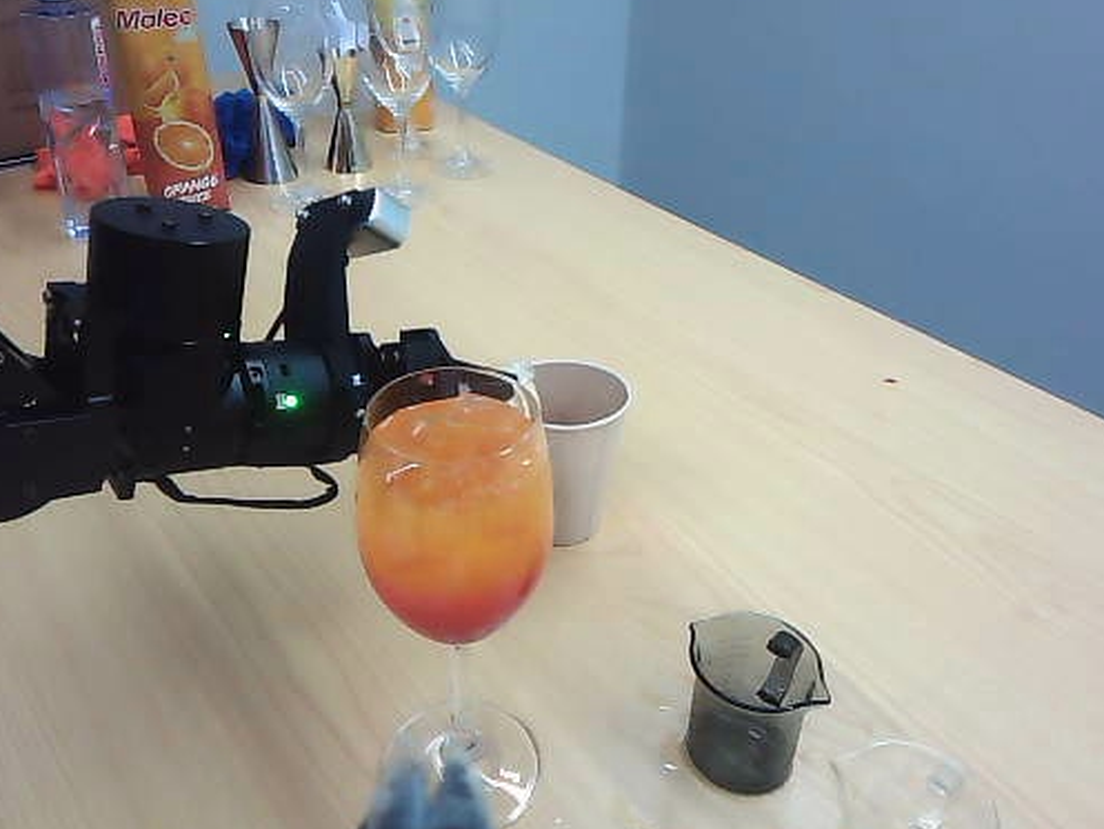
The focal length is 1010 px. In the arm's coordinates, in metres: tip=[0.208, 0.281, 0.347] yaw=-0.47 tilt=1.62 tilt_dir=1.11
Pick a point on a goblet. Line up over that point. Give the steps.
Goblet: pixel (456, 527)
Going straight down, the gripper lands: below the picture
Offset right in the picture ≈ -0.015 m
Offset up in the picture ≈ 0.224 m
Picture right, in the arm's axes = (cos(yaw), sin(yaw)) = (cos(-0.47), sin(-0.47)) = (0.892, -0.453)
Picture up, in the arm's axes = (-sin(yaw), cos(yaw)) = (0.453, 0.892)
Move = offset right * picture right + offset up * picture up = -0.015 * (0.892, -0.453) + 0.224 * (0.453, 0.892) = (0.088, 0.207) m
Goal = tip + move = (0.208, 0.281) + (0.088, 0.207) = (0.296, 0.488) m
Distance to move = sqrt(0.088^2 + 0.207^2) = 0.225 m
Lined up before moving (within 0.02 m)? 0.225 >= 0.02, so no
